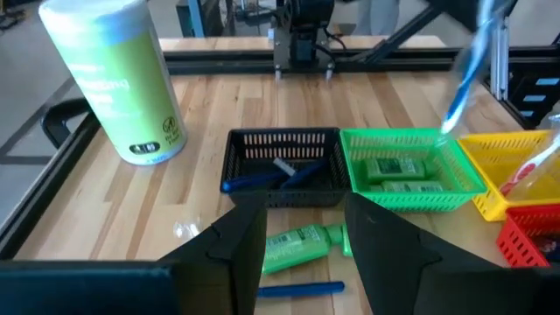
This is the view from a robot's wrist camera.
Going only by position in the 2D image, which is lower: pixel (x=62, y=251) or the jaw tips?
pixel (x=62, y=251)
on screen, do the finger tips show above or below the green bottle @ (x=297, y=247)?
above
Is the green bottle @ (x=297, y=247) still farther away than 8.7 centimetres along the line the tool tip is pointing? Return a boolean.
true
